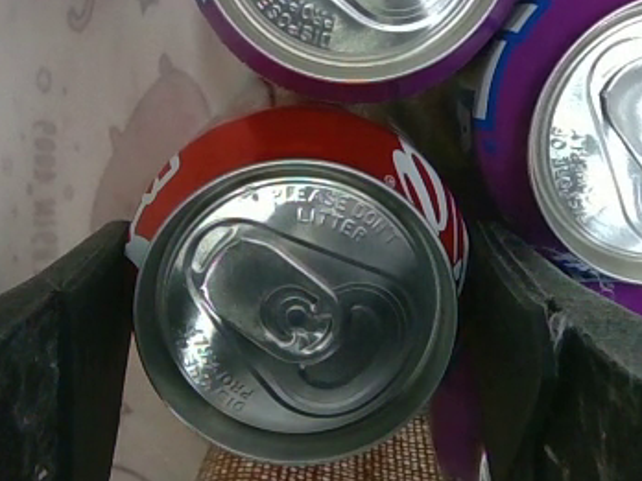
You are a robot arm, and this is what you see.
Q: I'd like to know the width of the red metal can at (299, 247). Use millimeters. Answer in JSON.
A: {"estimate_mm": 53}
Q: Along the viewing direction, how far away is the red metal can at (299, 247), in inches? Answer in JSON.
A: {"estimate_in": 4.6}
